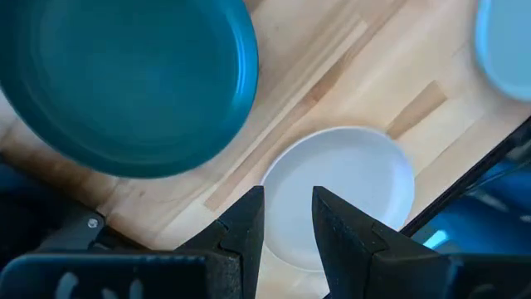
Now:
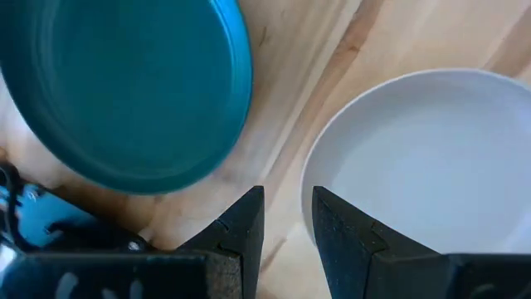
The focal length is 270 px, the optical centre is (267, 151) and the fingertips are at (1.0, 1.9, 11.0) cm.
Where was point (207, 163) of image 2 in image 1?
[193, 160]
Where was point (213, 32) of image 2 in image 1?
[227, 53]
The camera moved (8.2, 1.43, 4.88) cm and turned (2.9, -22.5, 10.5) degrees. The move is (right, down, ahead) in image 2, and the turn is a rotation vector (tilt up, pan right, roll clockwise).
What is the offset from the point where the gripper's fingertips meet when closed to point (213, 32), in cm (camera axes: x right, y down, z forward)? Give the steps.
In image 1: (227, 53)
Lens distortion: small
Without the rotation = (227, 53) rotated by (-2.9, 22.5, -10.5) degrees = (318, 67)
Shift in x = 318 - 213 = 105 px
Pixels from centre = 318 - 267 = 51 px
Depth = (focal length * move right - pixels from centre * move ahead) / shift = (270 * 8.2 - 51 * 4.88) / 105 = (2214 - 248.88) / 105 = 1965.12 / 105 = 18.7 cm
Right of the camera = (x - centre x) * depth / focal length = (213 - 267) * 18.7 / 270 = -3.7 cm
Down from the camera = (y - centre y) * depth / focal length = (32 - 151) * 18.7 / 270 = -8.2 cm
Offset = (right, down, depth) - fingertips = (-3.7, -8.2, 18.7) - (1.0, 1.9, 11.0) = (-4.7, -10.1, 7.7) cm
Between the fingers? no
